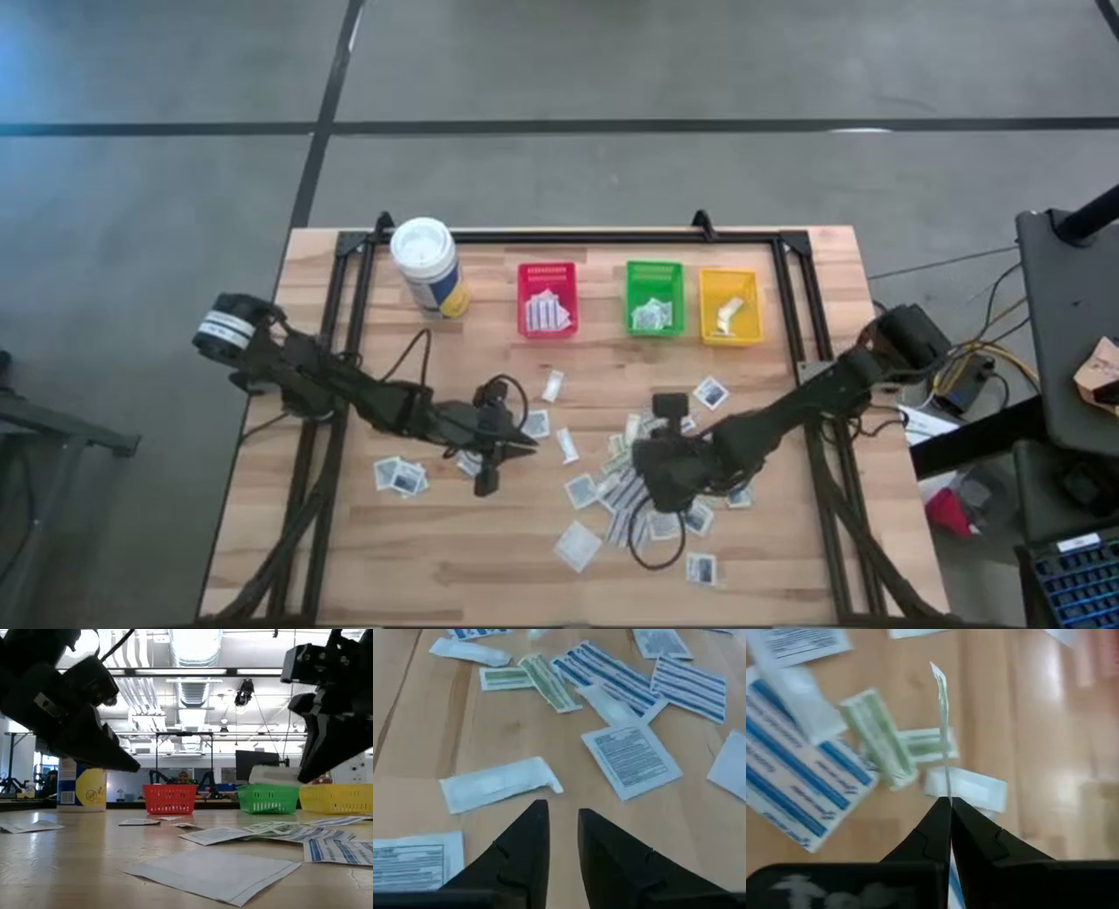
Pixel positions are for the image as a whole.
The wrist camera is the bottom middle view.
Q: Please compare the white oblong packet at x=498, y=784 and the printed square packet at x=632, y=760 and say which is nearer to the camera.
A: The white oblong packet.
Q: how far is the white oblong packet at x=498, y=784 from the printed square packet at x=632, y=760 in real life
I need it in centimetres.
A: 8.5 cm.
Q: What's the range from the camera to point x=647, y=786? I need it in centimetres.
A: 20.3 cm.
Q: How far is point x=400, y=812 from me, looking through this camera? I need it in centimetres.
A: 16.2 cm.
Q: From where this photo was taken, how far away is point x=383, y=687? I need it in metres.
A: 0.211 m.
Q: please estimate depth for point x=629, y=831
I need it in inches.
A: 7.2 in.
